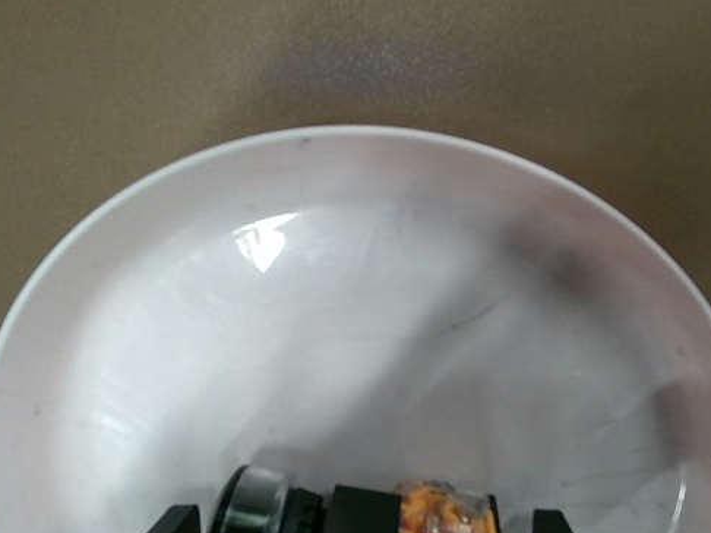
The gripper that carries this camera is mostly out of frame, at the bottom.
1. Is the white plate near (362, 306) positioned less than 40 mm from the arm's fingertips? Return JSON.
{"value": false}
